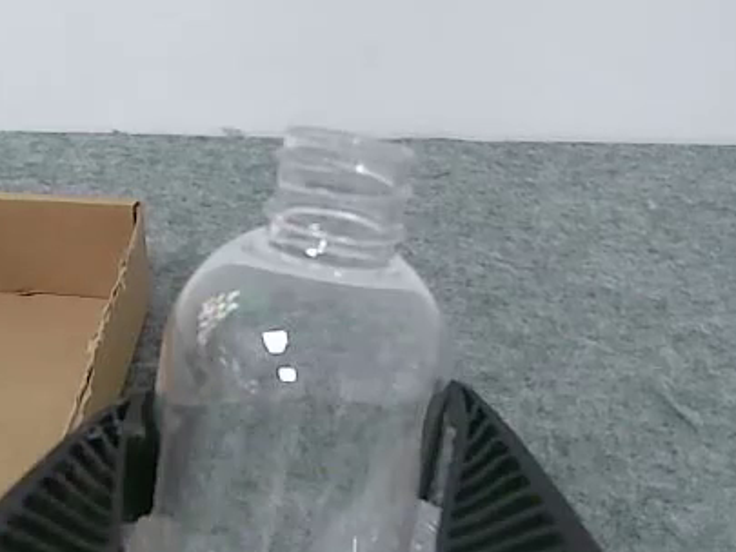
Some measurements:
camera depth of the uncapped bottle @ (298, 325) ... 12.5cm
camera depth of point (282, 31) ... 46.0cm
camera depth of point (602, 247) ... 43.1cm
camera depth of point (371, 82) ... 48.3cm
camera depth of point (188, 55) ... 46.5cm
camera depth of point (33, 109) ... 47.8cm
